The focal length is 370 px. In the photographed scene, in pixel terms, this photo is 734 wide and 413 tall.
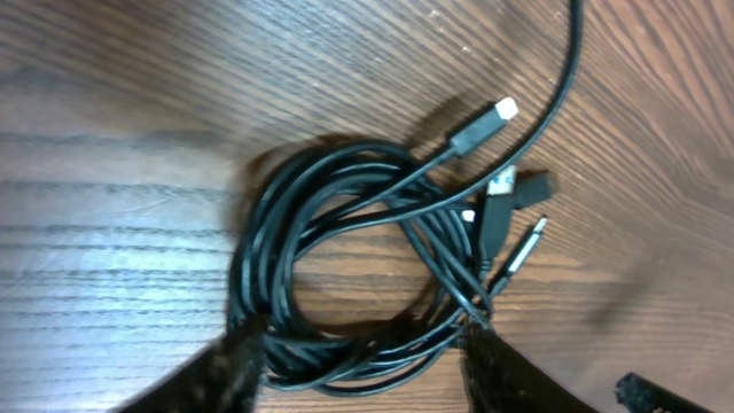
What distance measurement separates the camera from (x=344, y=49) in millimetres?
129

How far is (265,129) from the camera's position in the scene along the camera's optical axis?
0.426 ft

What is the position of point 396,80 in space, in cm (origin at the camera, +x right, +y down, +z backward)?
(1.1, -4.8, -14.2)

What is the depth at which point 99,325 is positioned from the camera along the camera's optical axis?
0.135 meters

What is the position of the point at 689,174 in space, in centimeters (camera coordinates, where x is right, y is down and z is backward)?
(22.6, -2.3, -25.8)

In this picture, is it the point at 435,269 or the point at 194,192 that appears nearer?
the point at 194,192

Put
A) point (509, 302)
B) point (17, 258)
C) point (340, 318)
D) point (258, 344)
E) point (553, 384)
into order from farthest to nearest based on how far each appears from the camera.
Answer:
point (509, 302), point (340, 318), point (17, 258), point (258, 344), point (553, 384)

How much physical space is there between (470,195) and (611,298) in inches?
8.15

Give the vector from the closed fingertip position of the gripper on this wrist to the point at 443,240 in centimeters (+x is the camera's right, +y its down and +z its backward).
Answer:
(3.3, -1.9, -6.6)

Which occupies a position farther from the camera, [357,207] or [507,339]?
[507,339]

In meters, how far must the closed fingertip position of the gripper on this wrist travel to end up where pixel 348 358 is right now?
0.073

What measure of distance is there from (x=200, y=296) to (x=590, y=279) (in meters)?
0.253

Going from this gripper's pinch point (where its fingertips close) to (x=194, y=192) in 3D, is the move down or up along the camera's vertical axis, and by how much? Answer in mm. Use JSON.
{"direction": "up", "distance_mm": 39}

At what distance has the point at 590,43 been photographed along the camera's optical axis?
6.78 inches

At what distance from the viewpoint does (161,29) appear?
106 millimetres

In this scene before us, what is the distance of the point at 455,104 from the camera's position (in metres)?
0.157

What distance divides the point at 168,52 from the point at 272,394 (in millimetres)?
159

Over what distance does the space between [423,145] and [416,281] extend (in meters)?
0.073

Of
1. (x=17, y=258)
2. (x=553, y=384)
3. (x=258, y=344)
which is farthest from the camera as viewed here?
(x=17, y=258)

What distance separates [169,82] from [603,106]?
0.662 feet

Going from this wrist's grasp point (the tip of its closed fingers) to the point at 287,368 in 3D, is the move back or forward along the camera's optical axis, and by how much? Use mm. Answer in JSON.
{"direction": "forward", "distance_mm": 58}

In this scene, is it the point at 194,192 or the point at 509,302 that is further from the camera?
the point at 509,302

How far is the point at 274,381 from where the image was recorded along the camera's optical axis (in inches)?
6.03

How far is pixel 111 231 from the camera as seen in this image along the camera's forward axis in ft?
0.405

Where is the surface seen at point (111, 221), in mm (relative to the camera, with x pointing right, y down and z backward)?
(-85, 5, -122)

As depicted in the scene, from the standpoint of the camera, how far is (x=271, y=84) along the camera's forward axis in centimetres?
12.5

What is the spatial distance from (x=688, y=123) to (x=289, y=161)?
0.251 meters
